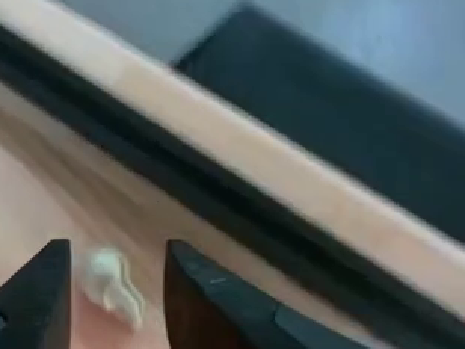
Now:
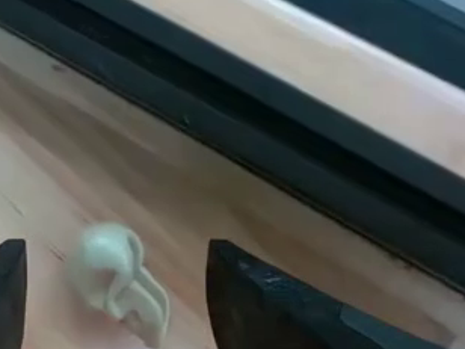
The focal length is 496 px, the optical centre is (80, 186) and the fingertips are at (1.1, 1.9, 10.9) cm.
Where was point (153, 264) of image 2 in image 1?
[134, 276]
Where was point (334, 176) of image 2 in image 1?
[252, 224]
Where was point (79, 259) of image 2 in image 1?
[85, 269]
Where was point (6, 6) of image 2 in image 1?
[49, 101]
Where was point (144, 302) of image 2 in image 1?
[127, 300]
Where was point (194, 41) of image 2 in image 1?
[166, 134]
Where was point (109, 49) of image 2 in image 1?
[113, 135]
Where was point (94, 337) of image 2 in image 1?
[91, 323]
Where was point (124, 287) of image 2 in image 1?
[114, 290]
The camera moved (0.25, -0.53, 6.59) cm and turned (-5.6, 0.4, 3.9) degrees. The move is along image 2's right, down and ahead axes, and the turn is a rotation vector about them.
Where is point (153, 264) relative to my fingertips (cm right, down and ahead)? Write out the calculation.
Match in image 1: (134, 276)
Lens distortion: small
Corrected for the turn = (134, 276) rotated by (5.6, -0.4, -3.9) degrees = (134, 223)
Disparity in y = 223 - 264 = -41 px
Pixels from centre = 223 - 186 = 37 px
Depth = (focal length · move down - pixels from centre · move ahead) / disparity = (496 · (-0.53) - 37 · 6.59) / (-41) = (-262.88 - 243.83) / (-41) = -506.71 / (-41) = 12.4 cm
Right of the camera = (x - centre x) · depth / focal length = (153 - 80) · 12.4 / 496 = 1.8 cm
Down from the camera = (y - centre y) · depth / focal length = (264 - 186) · 12.4 / 496 = 2.0 cm
Offset = (right, down, depth) - fingertips = (1.8, 2.0, 12.4) - (1.1, 1.9, 10.9) = (0.7, 0.1, 1.5) cm
Between the fingers? maybe
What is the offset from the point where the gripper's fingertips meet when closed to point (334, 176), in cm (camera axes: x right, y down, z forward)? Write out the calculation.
Match in image 1: (252, 224)
Lens distortion: small
Corrected for the turn = (252, 224) rotated by (5.6, -0.4, -3.9) degrees = (248, 164)
Disparity in x = 248 - 334 = -86 px
Pixels from centre = 248 - 80 = 168 px
Depth = (focal length · move right - pixels from centre · move ahead) / disparity = (496 · 0.25 - 168 · 6.59) / (-86) = (124 - 1107.12) / (-86) = -983.12 / (-86) = 11.4 cm
Right of the camera = (x - centre x) · depth / focal length = (334 - 80) · 11.4 / 496 = 5.8 cm
Down from the camera = (y - centre y) · depth / focal length = (176 - 186) · 11.4 / 496 = -0.2 cm
Offset = (right, down, depth) - fingertips = (5.8, -0.2, 11.4) - (1.1, 1.9, 10.9) = (4.7, -2.1, 0.5) cm
Between the fingers? maybe
